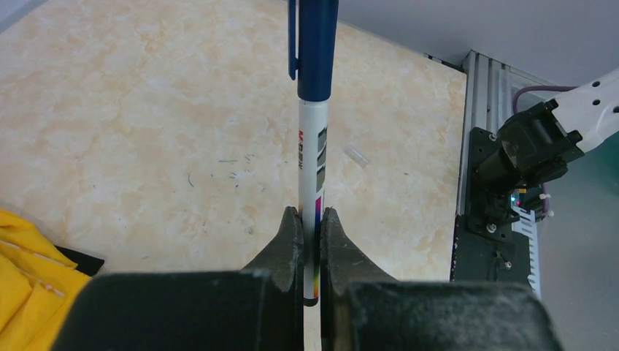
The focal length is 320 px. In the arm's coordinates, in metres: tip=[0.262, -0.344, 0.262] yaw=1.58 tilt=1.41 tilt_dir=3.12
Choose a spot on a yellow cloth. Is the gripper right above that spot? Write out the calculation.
Yellow cloth: pixel (41, 281)
Where the gripper would land: (314, 216)
Gap right in the image ≈ -0.227 m
Gap up in the image ≈ 0.004 m
Image right, in the arm's axes = (cos(yaw), sin(yaw)) = (cos(1.58), sin(1.58)) = (-0.009, 1.000)
Image up, in the arm's axes = (-sin(yaw), cos(yaw)) = (-1.000, -0.009)
Move = gap right × image right + gap up × image up = -0.227 × (-0.009, 1.000) + 0.004 × (-1.000, -0.009) = (-0.002, -0.227) m
Target = tip + move = (0.262, -0.344) + (-0.002, -0.227) = (0.260, -0.571) m
Length of the move = √((-0.002)² + (-0.227)²) = 0.227 m
Lined up (within 0.02 m)? 0.227 ≥ 0.02, so no
